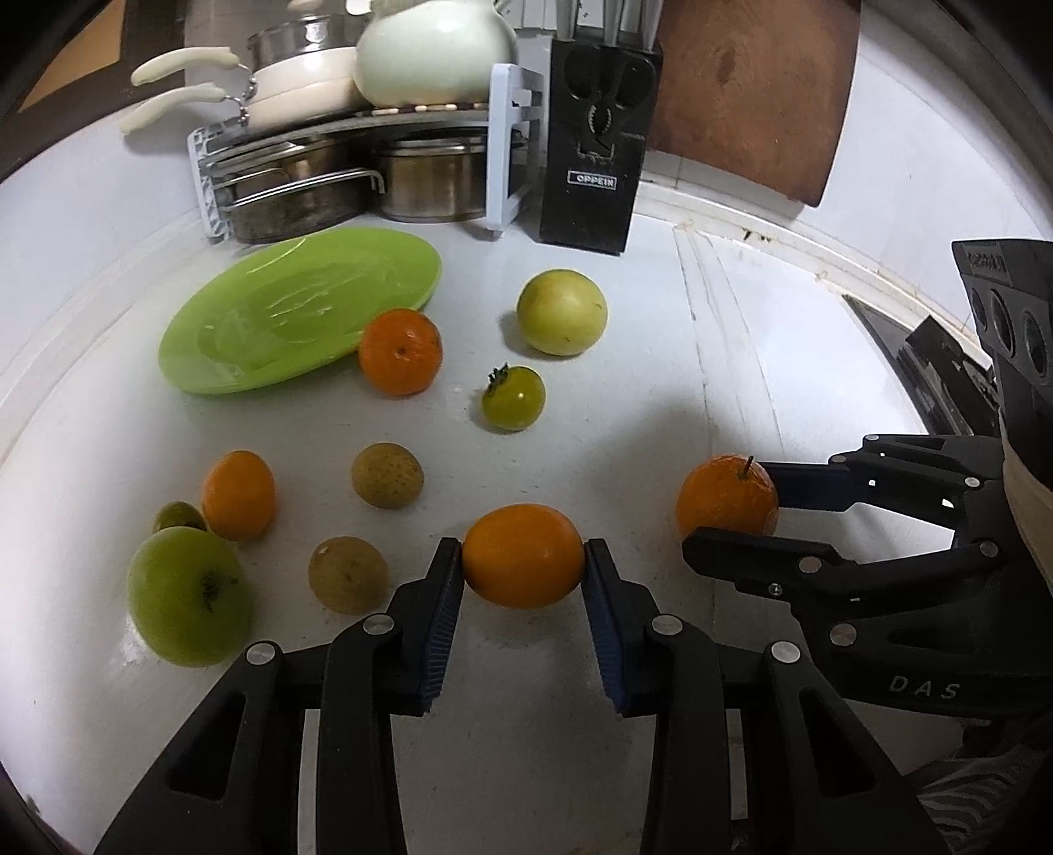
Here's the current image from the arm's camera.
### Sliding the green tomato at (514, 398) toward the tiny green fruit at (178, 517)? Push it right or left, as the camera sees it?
Left

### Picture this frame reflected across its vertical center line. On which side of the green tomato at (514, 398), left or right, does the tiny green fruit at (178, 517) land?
Right

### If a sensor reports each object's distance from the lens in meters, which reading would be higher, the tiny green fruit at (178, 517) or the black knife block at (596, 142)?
The black knife block

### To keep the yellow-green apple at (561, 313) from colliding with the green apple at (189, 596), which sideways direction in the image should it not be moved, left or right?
Left

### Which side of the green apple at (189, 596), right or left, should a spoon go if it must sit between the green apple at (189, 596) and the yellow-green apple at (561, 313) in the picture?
Right

